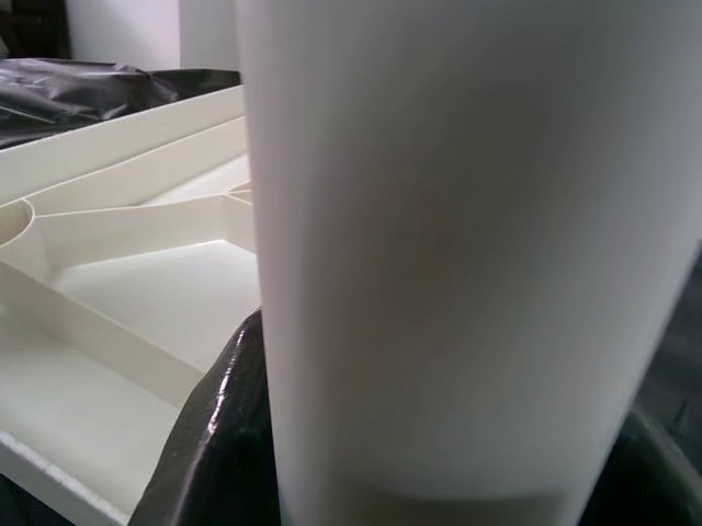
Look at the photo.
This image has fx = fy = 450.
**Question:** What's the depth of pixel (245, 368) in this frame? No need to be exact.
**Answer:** Around 0.06 m.

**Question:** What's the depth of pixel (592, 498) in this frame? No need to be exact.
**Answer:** Around 0.06 m.

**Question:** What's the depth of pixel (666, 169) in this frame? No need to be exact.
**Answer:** Around 0.05 m.

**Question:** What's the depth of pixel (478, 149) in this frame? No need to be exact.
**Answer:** Around 0.04 m.

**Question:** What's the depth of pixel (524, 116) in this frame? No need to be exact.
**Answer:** Around 0.04 m.

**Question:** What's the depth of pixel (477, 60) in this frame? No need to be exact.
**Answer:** Around 0.04 m.

